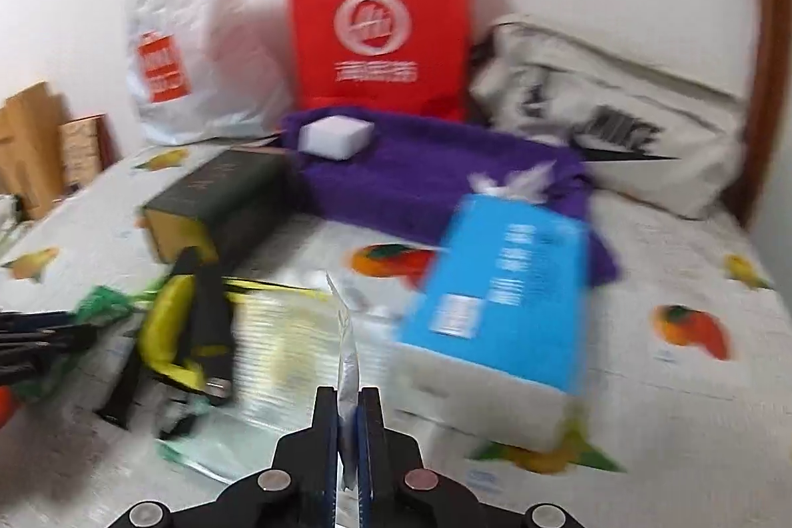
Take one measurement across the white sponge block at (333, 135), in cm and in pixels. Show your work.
Physical size ≈ 7.5 cm
Edge pixels: (301, 128), (366, 144)
Size in pixels = √((366 − 301)² + (144 − 128)²) = 67 px
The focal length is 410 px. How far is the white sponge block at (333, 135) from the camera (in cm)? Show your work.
Depth = focal length × physical size ÷ size in pixels = 410 × 7.5 ÷ 67 = 45.9 cm
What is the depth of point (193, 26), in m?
0.41
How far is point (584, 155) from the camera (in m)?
0.39
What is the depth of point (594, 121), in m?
0.36
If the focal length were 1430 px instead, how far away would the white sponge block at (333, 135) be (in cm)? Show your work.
Depth = focal length × physical size ÷ size in pixels = 1430 × 7.5 ÷ 67 = 160.1 cm
